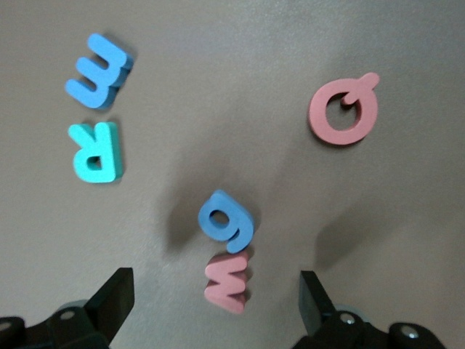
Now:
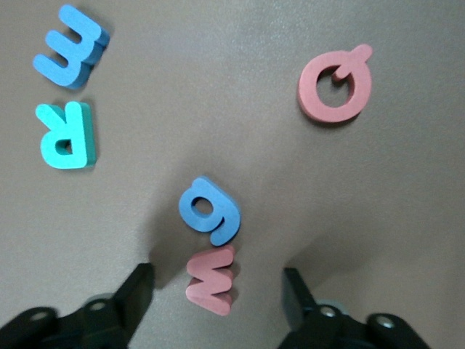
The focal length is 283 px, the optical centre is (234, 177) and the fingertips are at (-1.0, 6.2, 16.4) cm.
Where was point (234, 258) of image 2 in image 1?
[248, 264]
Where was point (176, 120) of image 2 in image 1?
[195, 138]
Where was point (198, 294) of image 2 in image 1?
[215, 294]
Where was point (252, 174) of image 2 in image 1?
[265, 189]
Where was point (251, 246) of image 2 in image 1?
[264, 251]
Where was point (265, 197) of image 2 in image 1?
[277, 209]
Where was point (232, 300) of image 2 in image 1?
[246, 300]
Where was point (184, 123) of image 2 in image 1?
[202, 141]
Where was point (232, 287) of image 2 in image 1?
[246, 288]
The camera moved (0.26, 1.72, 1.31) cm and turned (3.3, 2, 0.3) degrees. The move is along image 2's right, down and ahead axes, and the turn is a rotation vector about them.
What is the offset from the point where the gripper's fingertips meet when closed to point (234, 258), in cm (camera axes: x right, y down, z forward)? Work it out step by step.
Same point in image 1: (248, 264)
Lens distortion: small
Corrected for the turn = (248, 264) rotated by (-3.3, -2, -0.3) degrees = (239, 282)
Disparity in y = 282 - 258 = 24 px
Pixels from centre = 282 - 177 = 105 px
Depth = (focal length * move down - pixels from centre * move ahead) / disparity = (283 * 1.72 - 105 * 1.31) / 24 = (486.76 - 137.55) / 24 = 349.21 / 24 = 14.6 cm
Right of the camera = (x - centre x) * depth / focal length = (234 - 234) * 14.6 / 283 = 0.0 cm
Down from the camera = (y - centre y) * depth / focal length = (258 - 177) * 14.6 / 283 = 4.2 cm
From the fingertips = (right, down, depth) - fingertips = (0.0, 4.2, 14.6) - (-1.0, 6.2, 16.4) = (1.0, -2.0, -1.8) cm
If I closed now, would that point be between the fingertips? no
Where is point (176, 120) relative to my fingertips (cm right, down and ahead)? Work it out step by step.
Same point in image 1: (195, 138)
Lens distortion: small
Corrected for the turn = (195, 138) rotated by (-3.3, -2, -0.3) degrees = (185, 155)
Disparity in y = 155 - 120 = 35 px
Pixels from centre = 155 - 177 = -22 px
Depth = (focal length * move down - pixels from centre * move ahead) / disparity = (283 * 1.72 - (-22) * 1.31) / 35 = (486.76 - (-28.82)) / 35 = 515.58 / 35 = 14.7 cm
Right of the camera = (x - centre x) * depth / focal length = (176 - 234) * 14.7 / 283 = -3.0 cm
Down from the camera = (y - centre y) * depth / focal length = (120 - 177) * 14.7 / 283 = -3.0 cm
From the fingertips = (right, down, depth) - fingertips = (-3.0, -3.0, 14.7) - (-1.0, 6.2, 16.4) = (-2.0, -9.2, -1.7) cm
If I closed now, would that point be between the fingertips? no
